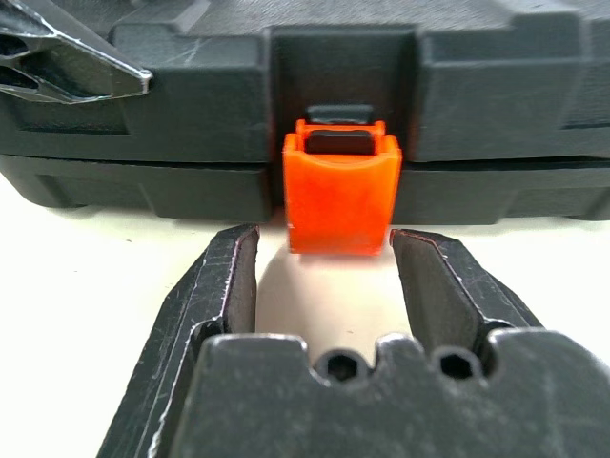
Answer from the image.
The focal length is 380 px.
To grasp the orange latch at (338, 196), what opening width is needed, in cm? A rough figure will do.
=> I'd estimate 3 cm.
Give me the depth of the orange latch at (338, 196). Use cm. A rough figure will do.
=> It's about 10 cm away.
